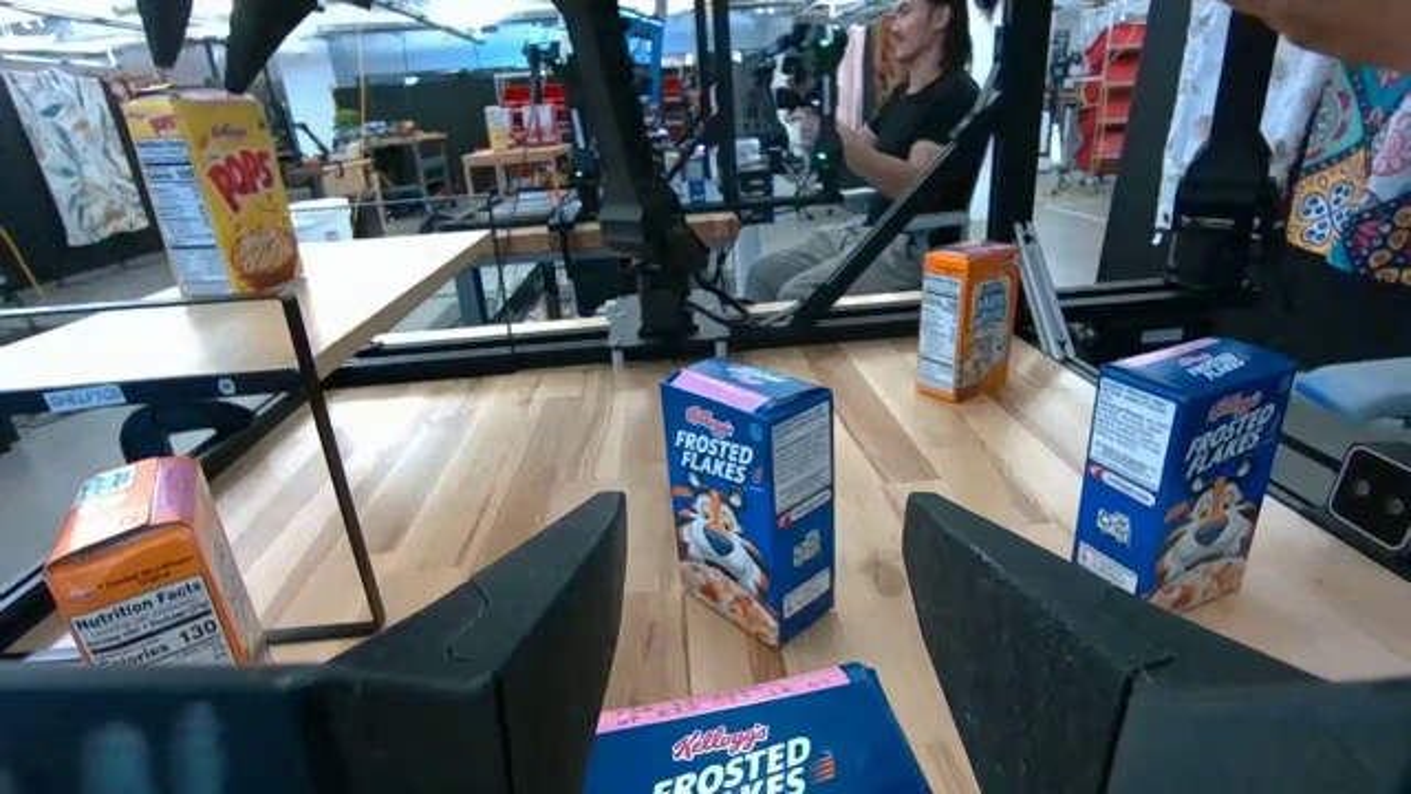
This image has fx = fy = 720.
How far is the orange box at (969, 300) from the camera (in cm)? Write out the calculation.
Physical size ≈ 13.0 cm
Opposite edges: (963, 401), (974, 242)
Size in pixels = √((974 - 963)² + (401 - 242)²) = 159 px
Distance from the camera = focal length · physical size / size in pixels = 720 · 13.0 / 159 = 58.9 cm
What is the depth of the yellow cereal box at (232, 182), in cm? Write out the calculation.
Physical size ≈ 8.3 cm
Opposite edges: (155, 207), (279, 168)
Size in pixels = √((279 - 155)² + (207 - 168)²) = 130 px
Distance from the camera = focal length · physical size / size in pixels = 720 · 8.3 / 130 = 46.0 cm
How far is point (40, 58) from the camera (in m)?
3.832
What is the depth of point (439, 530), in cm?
46.5
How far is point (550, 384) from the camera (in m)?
0.708
